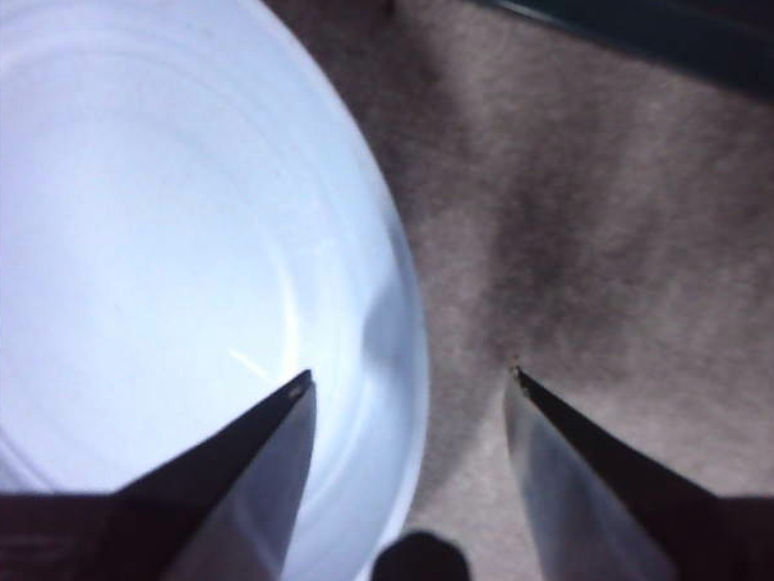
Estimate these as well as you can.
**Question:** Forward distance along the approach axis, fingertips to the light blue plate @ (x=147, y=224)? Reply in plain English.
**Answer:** In the gripper's forward direction, the gap from the tips to the light blue plate @ (x=147, y=224) measures 3.9 cm.

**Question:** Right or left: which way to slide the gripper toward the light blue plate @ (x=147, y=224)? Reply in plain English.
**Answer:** To bring the tool in line with the light blue plate @ (x=147, y=224), nudge it left.

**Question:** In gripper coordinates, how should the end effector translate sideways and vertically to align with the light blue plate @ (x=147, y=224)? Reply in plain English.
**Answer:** In the end effector's frame, pointing the fingers straight at the light blue plate @ (x=147, y=224) calls for a shift of 7.3 cm to the left and 2.8 cm up.

